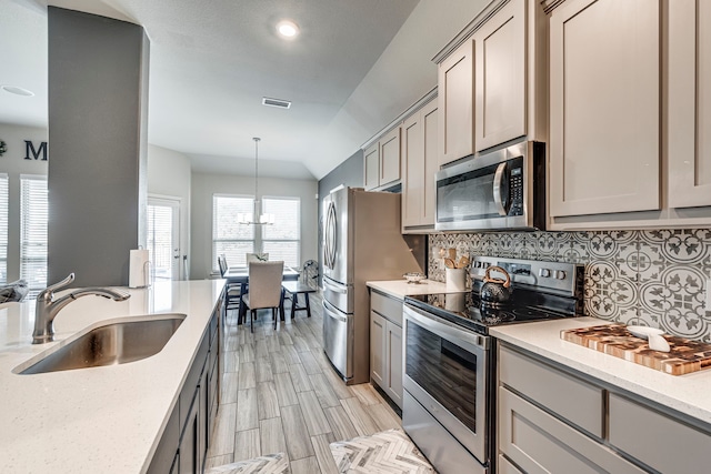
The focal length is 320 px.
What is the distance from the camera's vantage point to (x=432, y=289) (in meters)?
2.51

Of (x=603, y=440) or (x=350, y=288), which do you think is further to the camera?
(x=350, y=288)

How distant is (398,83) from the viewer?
286 cm

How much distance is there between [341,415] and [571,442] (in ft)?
5.39

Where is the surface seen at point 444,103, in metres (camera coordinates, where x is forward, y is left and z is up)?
(2.10, -0.58, 0.86)

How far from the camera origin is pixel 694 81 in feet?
3.32

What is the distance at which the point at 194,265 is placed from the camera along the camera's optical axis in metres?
6.84

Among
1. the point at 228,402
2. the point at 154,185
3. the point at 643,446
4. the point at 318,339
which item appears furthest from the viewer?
the point at 154,185

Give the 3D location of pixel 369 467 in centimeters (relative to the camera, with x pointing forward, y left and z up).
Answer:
(182, -8, -130)

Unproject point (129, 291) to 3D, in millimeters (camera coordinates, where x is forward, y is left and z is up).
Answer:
(2098, 1463, -352)

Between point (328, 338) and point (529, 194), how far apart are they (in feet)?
7.99

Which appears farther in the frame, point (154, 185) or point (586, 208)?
point (154, 185)

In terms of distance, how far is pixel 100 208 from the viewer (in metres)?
2.28

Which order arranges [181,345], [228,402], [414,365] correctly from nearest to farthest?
[181,345] → [414,365] → [228,402]

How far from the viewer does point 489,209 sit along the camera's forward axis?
5.66ft

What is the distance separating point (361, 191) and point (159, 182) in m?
4.55

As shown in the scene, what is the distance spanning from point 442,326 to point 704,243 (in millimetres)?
1076

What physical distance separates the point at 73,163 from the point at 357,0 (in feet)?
7.26

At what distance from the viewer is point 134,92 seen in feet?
7.69

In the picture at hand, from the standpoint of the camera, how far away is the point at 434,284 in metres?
2.73

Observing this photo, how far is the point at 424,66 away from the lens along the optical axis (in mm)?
2500

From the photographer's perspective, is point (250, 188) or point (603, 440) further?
point (250, 188)

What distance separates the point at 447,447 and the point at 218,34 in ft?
10.4
